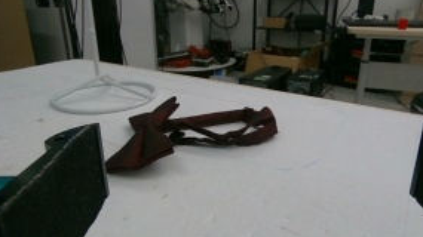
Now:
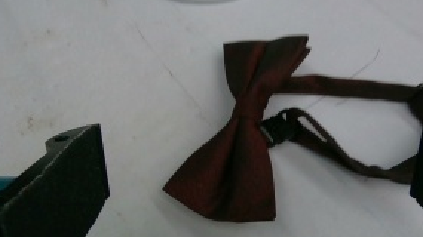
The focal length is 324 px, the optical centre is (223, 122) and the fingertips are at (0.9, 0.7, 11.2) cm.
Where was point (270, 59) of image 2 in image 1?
[157, 111]
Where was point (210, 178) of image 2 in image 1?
[133, 152]
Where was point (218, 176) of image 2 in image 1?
[138, 149]
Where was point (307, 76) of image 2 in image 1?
[179, 118]
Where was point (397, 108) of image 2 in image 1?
[238, 123]
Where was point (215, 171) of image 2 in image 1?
[136, 148]
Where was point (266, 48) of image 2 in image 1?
[154, 110]
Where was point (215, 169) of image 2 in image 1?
[136, 148]
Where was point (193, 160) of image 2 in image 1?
[122, 150]
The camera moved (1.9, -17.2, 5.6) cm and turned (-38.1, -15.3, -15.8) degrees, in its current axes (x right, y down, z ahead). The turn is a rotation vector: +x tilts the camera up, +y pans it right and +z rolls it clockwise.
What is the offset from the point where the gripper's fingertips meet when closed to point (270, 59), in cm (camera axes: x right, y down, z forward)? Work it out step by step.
Match in image 1: (157, 111)
Lens distortion: small
Without the rotation = (157, 111) rotated by (38.1, 15.3, 15.8) degrees = (284, -157)
Parallax in y = -157 - 59 = -216 px
Pixels from centre = -157 - 122 = -279 px
Depth = (focal length · move down - pixels from centre · move ahead) / parallax = (324 · (-17.2) - (-279) · 5.6) / (-216) = (-5572.8 - (-1562.4)) / (-216) = -4010.4 / (-216) = 18.6 cm
Right of the camera = (x - centre x) · depth / focal length = (270 - 223) · 18.6 / 324 = 2.7 cm
Down from the camera = (y - centre y) · depth / focal length = (59 - 122) · 18.6 / 324 = -3.6 cm
Offset = (right, down, depth) - fingertips = (2.7, -3.6, 18.6) - (0.9, 0.7, 11.2) = (1.8, -4.3, 7.4) cm
If I closed now, would that point be between the fingertips? no
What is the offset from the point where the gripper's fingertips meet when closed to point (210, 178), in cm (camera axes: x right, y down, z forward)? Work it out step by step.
Match in image 1: (133, 152)
Lens distortion: small
Without the rotation = (133, 152) rotated by (38.1, 15.3, 15.8) degrees = (244, -101)
Parallax in y = -101 - 178 = -279 px
Pixels from centre = -101 - 122 = -223 px
Depth = (focal length · move down - pixels from centre · move ahead) / parallax = (324 · (-17.2) - (-223) · 5.6) / (-279) = (-5572.8 - (-1248.8)) / (-279) = -4324 / (-279) = 15.5 cm
Right of the camera = (x - centre x) · depth / focal length = (210 - 223) · 15.5 / 324 = -0.6 cm
Down from the camera = (y - centre y) · depth / focal length = (178 - 122) · 15.5 / 324 = 2.7 cm
Offset = (right, down, depth) - fingertips = (-0.6, 2.7, 15.5) - (0.9, 0.7, 11.2) = (-1.5, 2.0, 4.3) cm
If I closed now, would that point be between the fingertips? no
